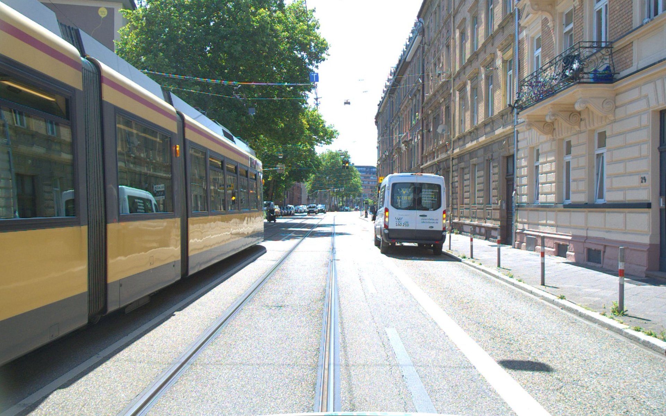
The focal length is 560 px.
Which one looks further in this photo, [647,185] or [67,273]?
[647,185]

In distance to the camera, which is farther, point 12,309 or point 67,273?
point 67,273

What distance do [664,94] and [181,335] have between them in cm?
1029

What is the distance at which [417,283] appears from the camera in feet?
37.2

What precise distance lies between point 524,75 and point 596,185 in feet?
20.7

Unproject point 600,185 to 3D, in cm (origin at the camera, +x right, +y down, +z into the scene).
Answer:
(688, -47, 1468)

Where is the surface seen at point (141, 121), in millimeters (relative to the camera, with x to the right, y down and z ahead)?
(-2607, -1044, 7404)

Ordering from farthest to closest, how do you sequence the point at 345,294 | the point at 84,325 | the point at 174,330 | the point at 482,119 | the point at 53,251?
the point at 482,119, the point at 345,294, the point at 174,330, the point at 84,325, the point at 53,251

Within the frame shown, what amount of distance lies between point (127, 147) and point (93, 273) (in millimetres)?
1657

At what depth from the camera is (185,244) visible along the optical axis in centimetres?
935

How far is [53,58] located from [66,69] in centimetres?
26

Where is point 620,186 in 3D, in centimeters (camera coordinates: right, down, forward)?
(655, -41, 1303)

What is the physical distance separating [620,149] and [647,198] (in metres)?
1.56

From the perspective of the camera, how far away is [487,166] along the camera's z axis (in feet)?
81.2

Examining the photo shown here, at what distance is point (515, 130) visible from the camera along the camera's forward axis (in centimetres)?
2020

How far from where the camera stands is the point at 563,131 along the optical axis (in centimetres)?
1625

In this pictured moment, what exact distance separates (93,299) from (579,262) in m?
12.8

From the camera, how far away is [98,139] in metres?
5.99

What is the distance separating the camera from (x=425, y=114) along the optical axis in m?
40.0

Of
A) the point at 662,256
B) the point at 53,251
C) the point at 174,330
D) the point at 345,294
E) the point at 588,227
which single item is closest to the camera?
the point at 53,251

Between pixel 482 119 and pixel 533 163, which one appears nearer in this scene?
pixel 533 163

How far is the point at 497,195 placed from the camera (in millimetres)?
22731

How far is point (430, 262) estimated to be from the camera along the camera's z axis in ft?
52.0
